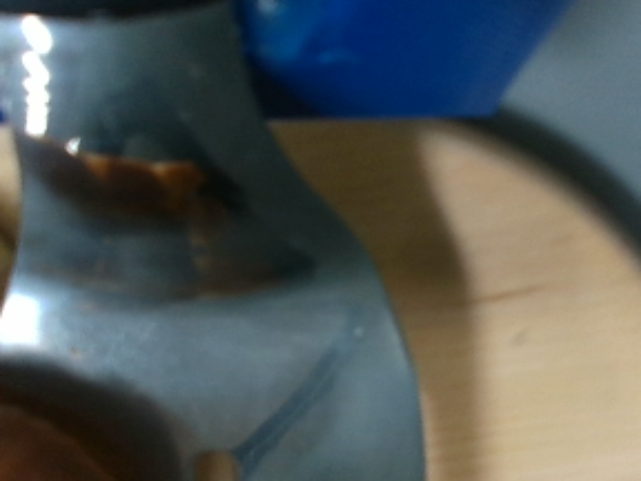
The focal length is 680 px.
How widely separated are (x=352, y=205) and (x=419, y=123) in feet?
0.04

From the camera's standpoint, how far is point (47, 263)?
75 mm

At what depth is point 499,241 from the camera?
0.260 ft

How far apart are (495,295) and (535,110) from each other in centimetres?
2.6

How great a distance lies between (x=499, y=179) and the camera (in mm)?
76

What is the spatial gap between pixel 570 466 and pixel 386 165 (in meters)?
0.05

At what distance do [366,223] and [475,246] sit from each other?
1.3 cm

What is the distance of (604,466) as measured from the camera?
91mm

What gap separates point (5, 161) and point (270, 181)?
0.03 meters

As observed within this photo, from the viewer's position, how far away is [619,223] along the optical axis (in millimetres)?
94

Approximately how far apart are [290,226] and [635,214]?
49 mm

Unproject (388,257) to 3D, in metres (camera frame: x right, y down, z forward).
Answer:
(0.008, 0.002, 0.082)

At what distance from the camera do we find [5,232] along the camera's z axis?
0.284 feet

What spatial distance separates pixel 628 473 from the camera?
3.58 inches

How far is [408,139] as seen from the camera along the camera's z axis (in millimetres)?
76

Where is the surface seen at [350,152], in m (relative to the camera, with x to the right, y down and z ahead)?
(0.003, -0.010, 0.077)

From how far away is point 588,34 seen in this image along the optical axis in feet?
0.28

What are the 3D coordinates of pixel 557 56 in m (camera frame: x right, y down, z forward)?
(0.030, -0.023, 0.086)
